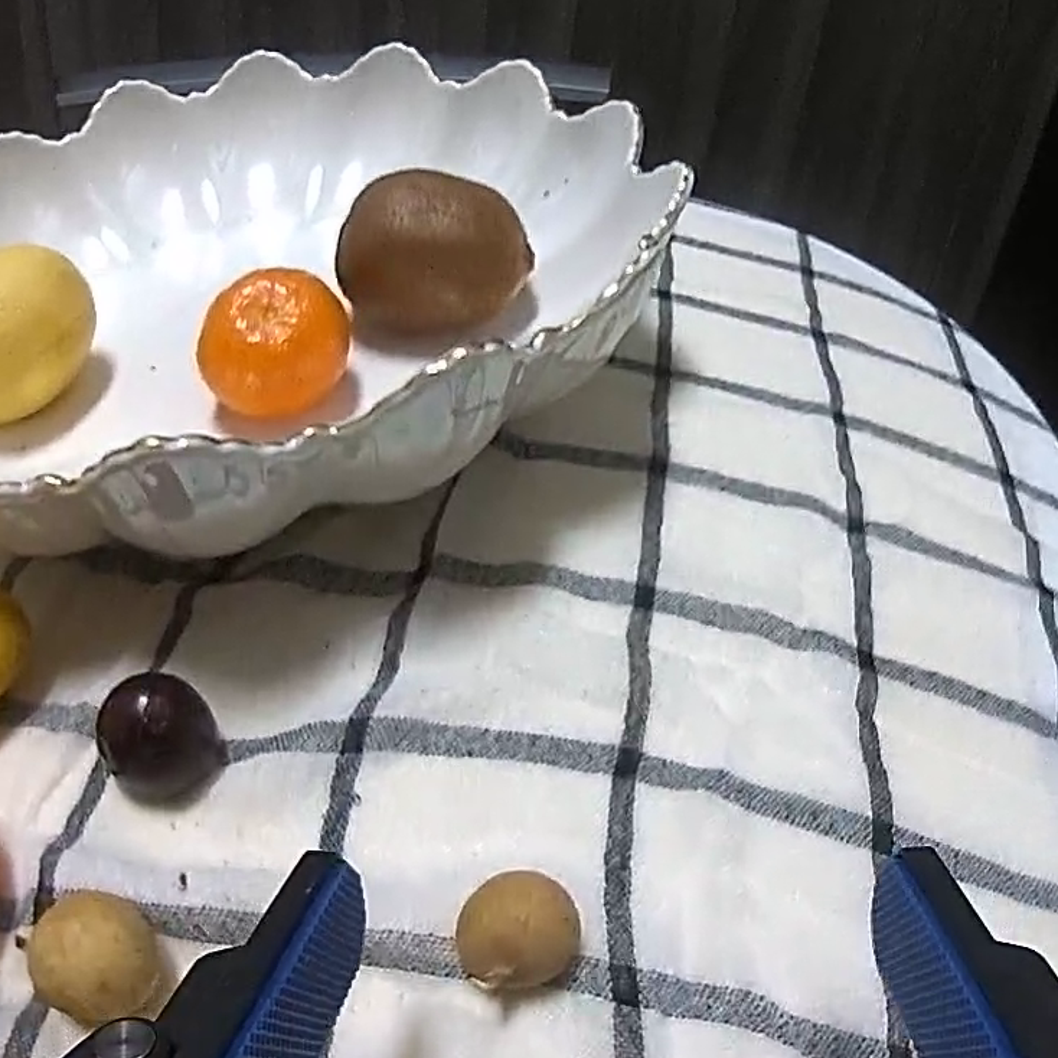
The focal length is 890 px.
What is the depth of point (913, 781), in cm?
20.5
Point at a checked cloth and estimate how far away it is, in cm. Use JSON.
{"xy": [758, 611], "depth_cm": 23.4}
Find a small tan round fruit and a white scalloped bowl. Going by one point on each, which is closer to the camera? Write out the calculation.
Small tan round fruit: at (518, 924), depth: about 15.4 cm
White scalloped bowl: at (173, 195), depth: about 31.3 cm
Comparison: 15.4 < 31.3
Closer: small tan round fruit
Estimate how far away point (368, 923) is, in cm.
16.8
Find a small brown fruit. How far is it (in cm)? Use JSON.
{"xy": [430, 247], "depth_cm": 25.0}
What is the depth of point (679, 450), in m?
0.27
